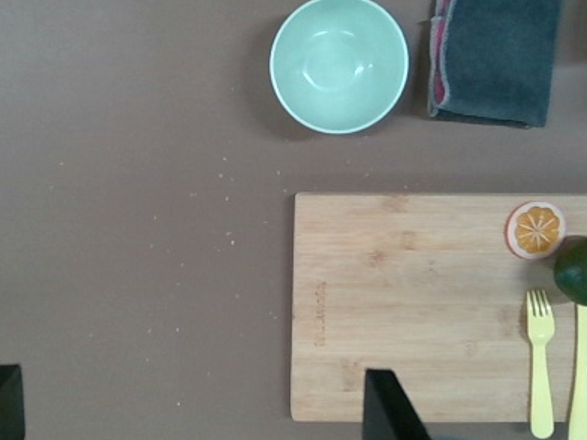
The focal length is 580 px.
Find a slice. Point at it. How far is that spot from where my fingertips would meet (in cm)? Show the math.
Where the fingertips would meet: pixel (199, 382), depth ≈ 16.4 cm
Slice: pixel (538, 222), depth ≈ 55.7 cm
Forward = object depth − fingertip depth = 55.7 − 16.4 = 39.3 cm
Right of the fingertips ≈ 30.2 cm
Down from the fingertips ≈ -1.1 cm
Straight-line distance = √(forward² + right² + down²) = √(39.3² + 30.2² + (-1.1)²) = 49.6 cm
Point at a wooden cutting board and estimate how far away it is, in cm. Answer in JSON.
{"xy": [411, 285], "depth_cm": 57.3}
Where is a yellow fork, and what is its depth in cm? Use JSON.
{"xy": [541, 327], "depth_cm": 56.7}
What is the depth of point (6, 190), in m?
0.580
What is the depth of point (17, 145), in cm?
57.4
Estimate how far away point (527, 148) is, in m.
0.565
